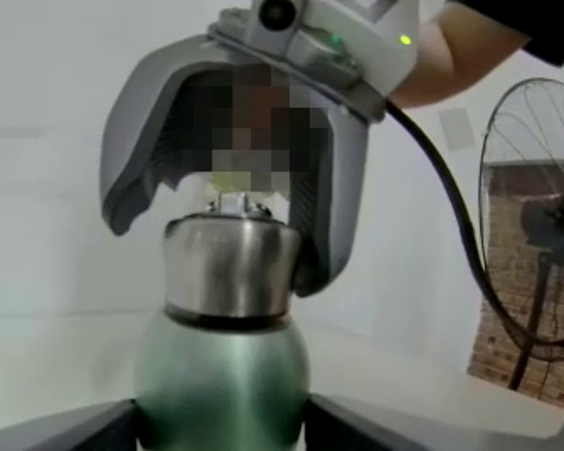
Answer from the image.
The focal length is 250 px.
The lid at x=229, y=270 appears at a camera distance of 8.5cm.
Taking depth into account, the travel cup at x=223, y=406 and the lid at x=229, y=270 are 5.0cm apart.
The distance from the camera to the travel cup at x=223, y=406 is 7.3cm.
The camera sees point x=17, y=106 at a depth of 24.3cm.
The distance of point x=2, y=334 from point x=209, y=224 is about 35.2cm.
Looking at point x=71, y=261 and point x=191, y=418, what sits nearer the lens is point x=191, y=418.
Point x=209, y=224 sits 8.6cm from the camera.
